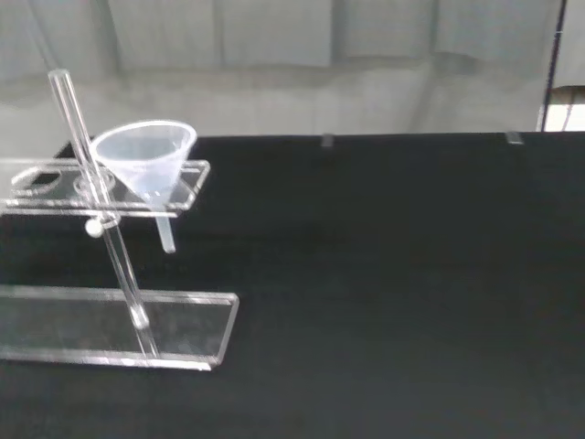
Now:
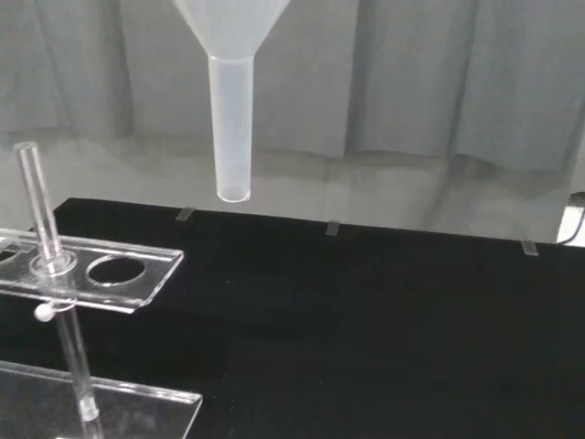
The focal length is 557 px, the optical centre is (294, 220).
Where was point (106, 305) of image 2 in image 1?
[152, 212]
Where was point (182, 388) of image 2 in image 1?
[219, 290]
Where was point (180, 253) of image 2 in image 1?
[206, 164]
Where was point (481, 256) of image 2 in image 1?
[469, 147]
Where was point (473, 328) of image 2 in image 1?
[469, 210]
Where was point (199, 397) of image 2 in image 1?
[235, 297]
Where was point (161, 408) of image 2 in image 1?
[203, 310]
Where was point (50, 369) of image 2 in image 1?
[96, 289]
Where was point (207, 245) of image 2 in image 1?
[213, 169]
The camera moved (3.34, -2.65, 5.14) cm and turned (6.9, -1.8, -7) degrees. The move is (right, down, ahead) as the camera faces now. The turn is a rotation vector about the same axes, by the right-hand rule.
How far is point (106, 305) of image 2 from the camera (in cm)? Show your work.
In image 1: (152, 212)
Lens distortion: small
Without the rotation = (152, 212) rotated by (-6.9, 1.8, 7) degrees = (168, 263)
Shift in x = 168 - 106 = 62 px
Pixels from centre = 168 - 294 = -126 px
Depth = (focal length × move right - pixels from centre × move ahead) / shift = (557 × 3.34 - (-126) × 5.14) / 62 = (1860.38 - (-647.64)) / 62 = 2508.02 / 62 = 40.5 cm
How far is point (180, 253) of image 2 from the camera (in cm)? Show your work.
In image 1: (206, 164)
Lens distortion: small
Without the rotation = (206, 164) rotated by (-6.9, 1.8, 7) degrees = (228, 222)
Shift in x = 228 - 180 = 48 px
Pixels from centre = 228 - 294 = -66 px
Depth = (focal length × move right - pixels from centre × move ahead) / shift = (557 × 3.34 - (-66) × 5.14) / 48 = (1860.38 - (-339.24)) / 48 = 2199.62 / 48 = 45.8 cm
